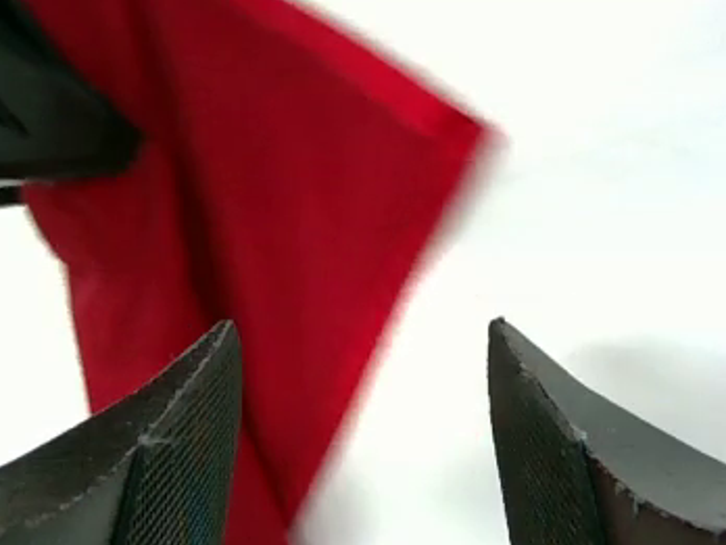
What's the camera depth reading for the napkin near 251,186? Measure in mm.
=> 208 mm
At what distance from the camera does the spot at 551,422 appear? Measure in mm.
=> 99 mm
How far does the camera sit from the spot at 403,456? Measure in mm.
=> 211 mm
